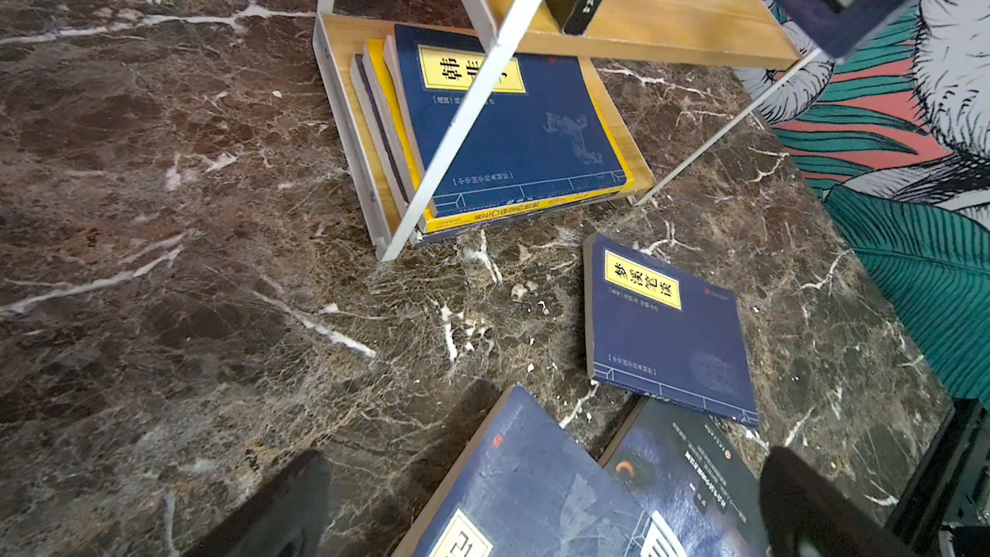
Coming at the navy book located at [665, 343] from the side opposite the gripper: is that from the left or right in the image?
Right
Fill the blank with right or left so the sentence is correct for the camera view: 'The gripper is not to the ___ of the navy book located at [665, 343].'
Right
